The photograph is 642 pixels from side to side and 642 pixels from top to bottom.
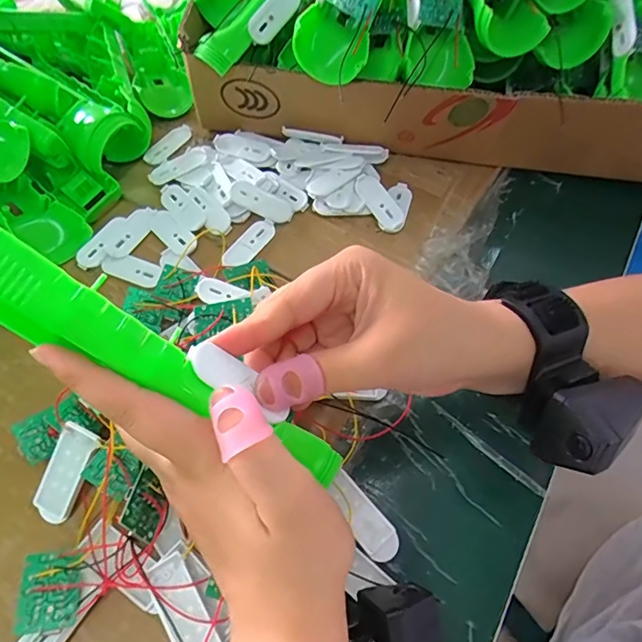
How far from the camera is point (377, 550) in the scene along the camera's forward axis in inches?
10.31

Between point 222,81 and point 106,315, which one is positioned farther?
point 222,81

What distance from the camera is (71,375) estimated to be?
17.3cm

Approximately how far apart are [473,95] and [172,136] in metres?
0.250

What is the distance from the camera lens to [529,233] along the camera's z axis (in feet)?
1.282

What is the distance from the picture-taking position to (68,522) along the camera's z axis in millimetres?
268

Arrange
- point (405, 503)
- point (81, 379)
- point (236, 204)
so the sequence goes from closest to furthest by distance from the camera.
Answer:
point (81, 379), point (405, 503), point (236, 204)

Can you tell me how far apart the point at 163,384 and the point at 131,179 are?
27.1cm

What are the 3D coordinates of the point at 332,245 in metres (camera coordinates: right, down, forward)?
(0.008, -0.057, 0.362)

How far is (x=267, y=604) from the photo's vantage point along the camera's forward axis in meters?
0.174

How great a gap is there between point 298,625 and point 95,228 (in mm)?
315

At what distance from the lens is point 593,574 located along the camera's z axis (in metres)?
0.398

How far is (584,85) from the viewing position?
1.288ft

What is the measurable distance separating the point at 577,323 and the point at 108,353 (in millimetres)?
213

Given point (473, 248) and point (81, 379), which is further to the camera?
point (473, 248)

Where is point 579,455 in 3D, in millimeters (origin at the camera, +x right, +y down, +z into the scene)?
(111, 58, 207)

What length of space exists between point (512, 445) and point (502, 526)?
1.91 inches

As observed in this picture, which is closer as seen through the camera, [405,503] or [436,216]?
[405,503]

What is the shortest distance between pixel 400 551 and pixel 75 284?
21.4 cm

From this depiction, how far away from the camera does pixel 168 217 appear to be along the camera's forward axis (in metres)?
0.372

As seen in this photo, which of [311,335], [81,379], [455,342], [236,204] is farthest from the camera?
[236,204]

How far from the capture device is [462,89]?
34.5 cm

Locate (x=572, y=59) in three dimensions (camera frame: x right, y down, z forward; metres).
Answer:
(0.232, -0.241, 0.443)
